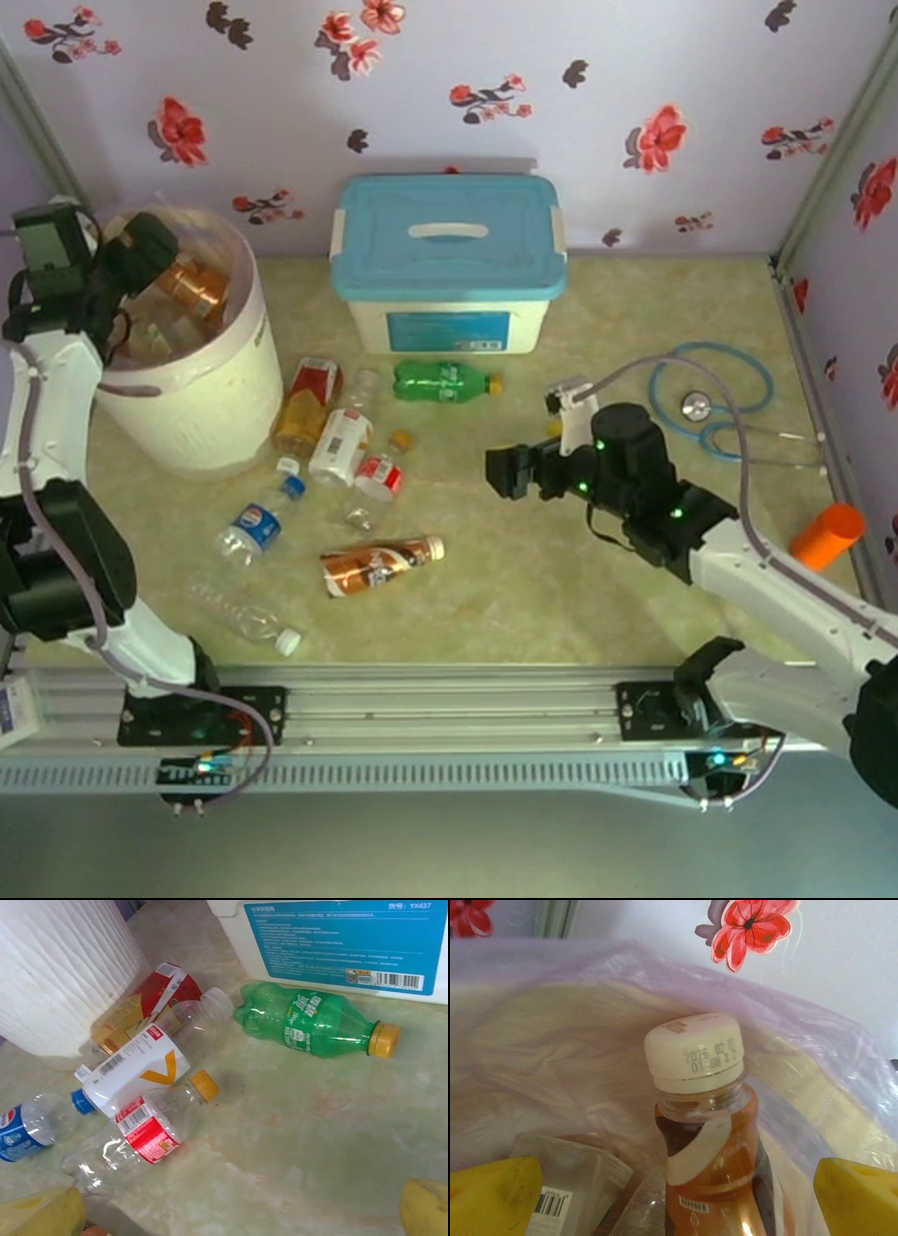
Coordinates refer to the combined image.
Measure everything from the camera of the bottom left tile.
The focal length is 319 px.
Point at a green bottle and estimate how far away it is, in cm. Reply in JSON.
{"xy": [310, 1025], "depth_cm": 28.7}
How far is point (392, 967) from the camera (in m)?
0.296
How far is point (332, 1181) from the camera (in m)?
0.255
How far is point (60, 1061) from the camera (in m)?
0.435
